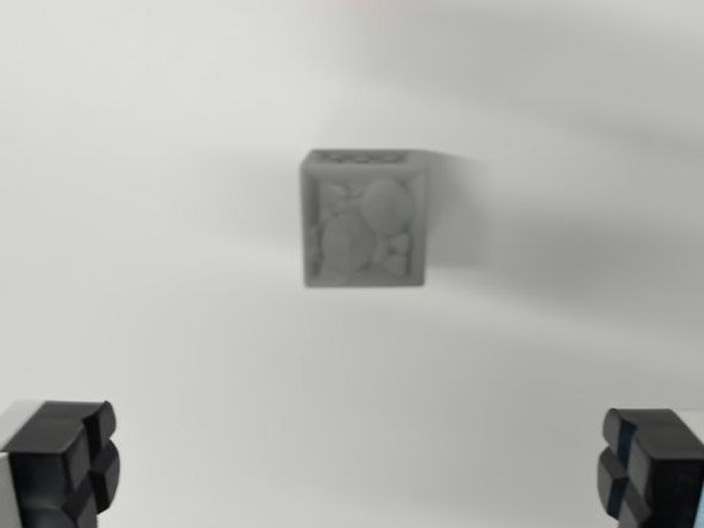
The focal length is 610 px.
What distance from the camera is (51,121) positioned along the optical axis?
0.992ft

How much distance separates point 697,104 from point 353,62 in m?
0.165

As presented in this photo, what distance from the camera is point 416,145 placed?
299 mm

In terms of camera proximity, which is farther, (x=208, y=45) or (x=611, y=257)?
(x=611, y=257)

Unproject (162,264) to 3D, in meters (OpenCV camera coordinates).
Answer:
(-0.098, 0.000, 0.322)

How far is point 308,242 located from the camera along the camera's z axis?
10.28 inches

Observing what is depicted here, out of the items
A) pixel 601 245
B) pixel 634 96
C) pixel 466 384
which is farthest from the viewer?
pixel 466 384

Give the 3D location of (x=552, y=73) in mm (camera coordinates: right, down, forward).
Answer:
(95, -90, 287)

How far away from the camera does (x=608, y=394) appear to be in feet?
1.098

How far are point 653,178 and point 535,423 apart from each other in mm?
146

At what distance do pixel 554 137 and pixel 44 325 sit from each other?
28.2cm

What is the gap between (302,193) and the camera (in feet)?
0.836

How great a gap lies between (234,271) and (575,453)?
0.216 metres

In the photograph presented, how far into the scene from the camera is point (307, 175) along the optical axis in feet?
0.829

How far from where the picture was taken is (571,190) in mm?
303

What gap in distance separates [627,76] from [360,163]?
133 mm

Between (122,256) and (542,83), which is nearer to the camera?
(542,83)

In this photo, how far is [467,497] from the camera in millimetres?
356

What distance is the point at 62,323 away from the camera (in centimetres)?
33.3

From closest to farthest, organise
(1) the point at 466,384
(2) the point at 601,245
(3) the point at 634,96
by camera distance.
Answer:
1. (3) the point at 634,96
2. (2) the point at 601,245
3. (1) the point at 466,384

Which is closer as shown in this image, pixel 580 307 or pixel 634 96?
pixel 634 96

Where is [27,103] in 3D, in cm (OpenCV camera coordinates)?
(-15.6, -7.7, 30.0)

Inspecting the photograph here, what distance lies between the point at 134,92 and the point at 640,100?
0.792ft
